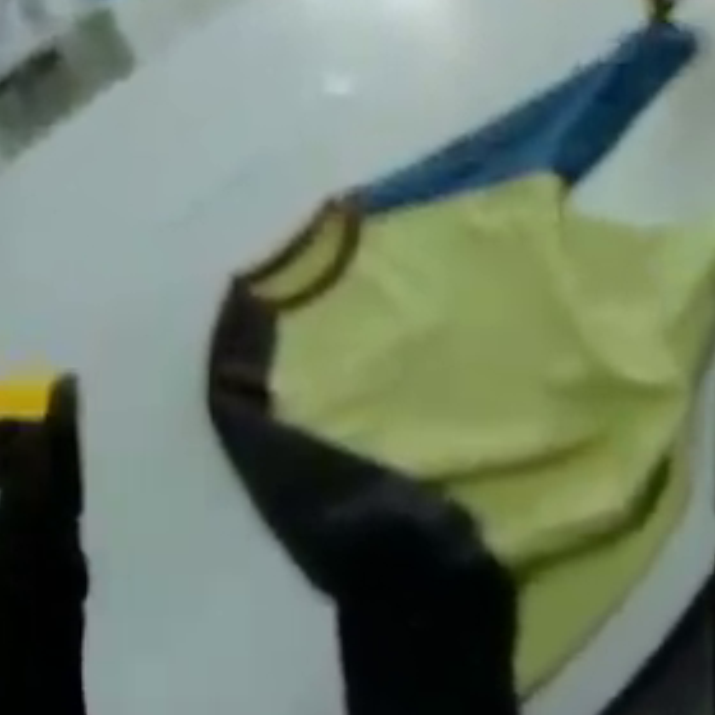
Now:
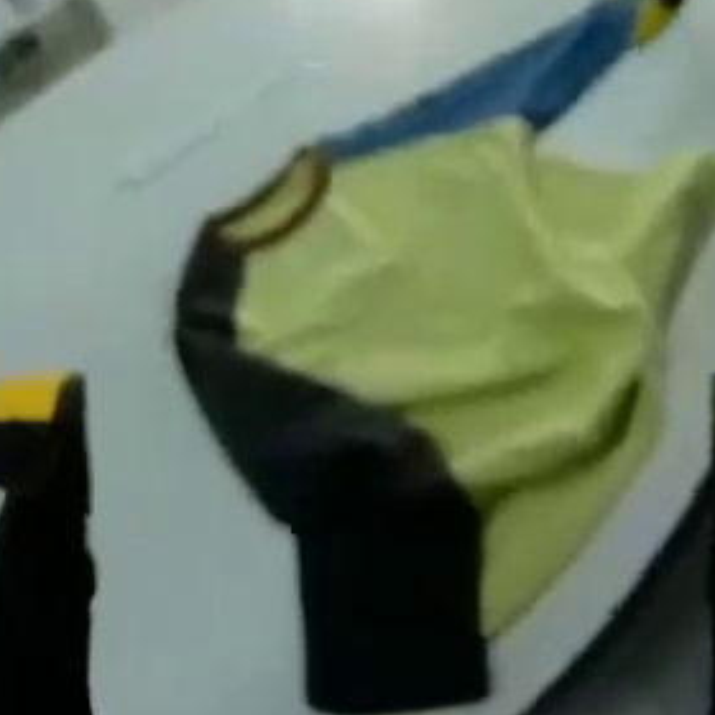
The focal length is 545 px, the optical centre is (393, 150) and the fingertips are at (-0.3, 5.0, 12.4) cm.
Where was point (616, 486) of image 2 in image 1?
[647, 556]
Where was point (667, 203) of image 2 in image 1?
[703, 273]
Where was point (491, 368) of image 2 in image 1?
[527, 443]
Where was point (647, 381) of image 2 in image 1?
[678, 454]
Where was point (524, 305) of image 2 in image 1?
[560, 377]
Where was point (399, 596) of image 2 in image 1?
[436, 661]
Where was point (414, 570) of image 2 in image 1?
[451, 638]
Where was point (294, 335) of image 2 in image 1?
[330, 405]
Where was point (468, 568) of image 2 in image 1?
[501, 637]
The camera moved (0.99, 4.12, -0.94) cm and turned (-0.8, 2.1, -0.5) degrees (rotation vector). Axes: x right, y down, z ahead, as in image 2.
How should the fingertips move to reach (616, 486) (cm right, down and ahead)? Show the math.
Match in image 1: (647, 556)
Lens distortion: too large to triangulate
Depth ≈ 21.8 cm
Right of the camera ≈ 11.2 cm
Down from the camera ≈ 16.8 cm
Offset = (right, down, depth) - fingertips = (11.2, 16.8, 21.8) - (-0.3, 5.0, 12.4) = (11.5, 11.8, 9.4) cm
Would the fingertips close on that exact spot? no
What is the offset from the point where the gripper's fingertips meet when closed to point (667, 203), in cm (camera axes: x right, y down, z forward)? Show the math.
Match in image 1: (703, 273)
Lens distortion: too large to triangulate
Depth ≈ 31.4 cm
Right of the camera ≈ 17.5 cm
Down from the camera ≈ 3.3 cm
Offset = (right, down, depth) - fingertips = (17.5, 3.3, 31.4) - (-0.3, 5.0, 12.4) = (17.8, -1.7, 19.0) cm
Would the fingertips close on that exact spot? no
